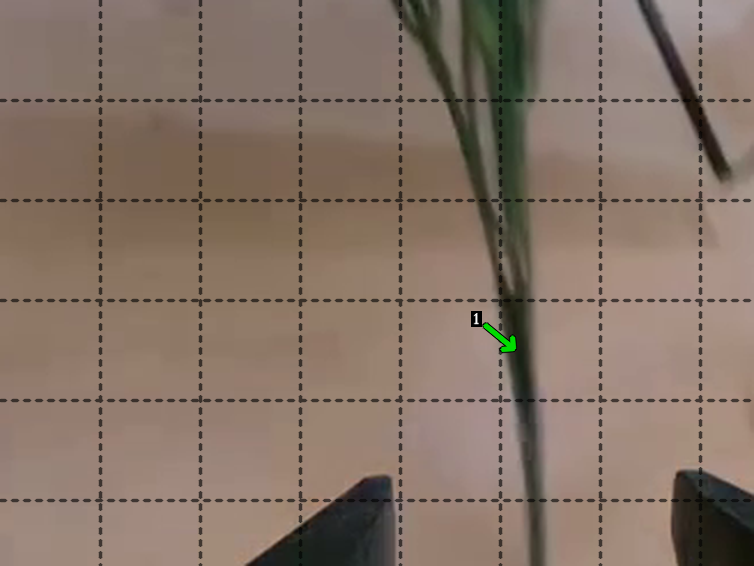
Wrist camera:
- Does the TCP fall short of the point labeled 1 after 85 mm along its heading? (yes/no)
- Yes.
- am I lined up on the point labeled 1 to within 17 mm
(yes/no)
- No.
